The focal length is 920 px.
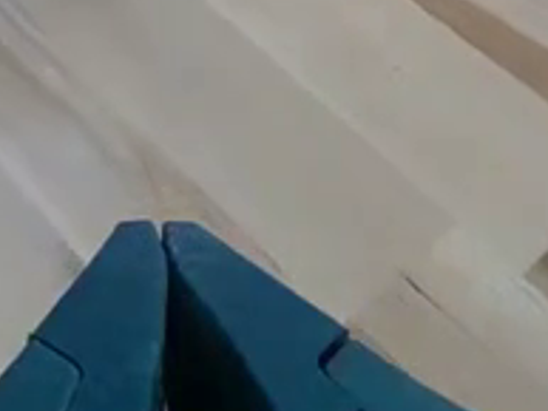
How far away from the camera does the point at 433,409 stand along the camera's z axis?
7.0 centimetres

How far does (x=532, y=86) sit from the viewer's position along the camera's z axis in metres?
0.290

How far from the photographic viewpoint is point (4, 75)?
1.052ft

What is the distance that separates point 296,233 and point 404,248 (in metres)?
0.031

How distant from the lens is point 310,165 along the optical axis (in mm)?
293

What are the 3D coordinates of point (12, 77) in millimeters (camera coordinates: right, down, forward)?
(-93, -45, 320)

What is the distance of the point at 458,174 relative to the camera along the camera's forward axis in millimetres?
286

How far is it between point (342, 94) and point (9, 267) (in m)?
0.121

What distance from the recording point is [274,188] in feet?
0.961

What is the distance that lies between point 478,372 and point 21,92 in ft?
0.563

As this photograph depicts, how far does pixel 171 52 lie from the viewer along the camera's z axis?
12.30 inches

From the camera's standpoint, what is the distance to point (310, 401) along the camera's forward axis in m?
0.069

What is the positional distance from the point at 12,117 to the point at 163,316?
0.250m

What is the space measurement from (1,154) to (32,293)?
0.051 m

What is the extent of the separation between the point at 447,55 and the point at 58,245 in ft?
0.448

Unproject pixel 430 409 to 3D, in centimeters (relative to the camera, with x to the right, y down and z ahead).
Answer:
(1.0, 1.4, 7.0)

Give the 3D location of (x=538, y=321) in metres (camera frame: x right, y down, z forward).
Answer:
(0.068, 0.030, 0.271)

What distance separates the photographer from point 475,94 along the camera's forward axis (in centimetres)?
29.2
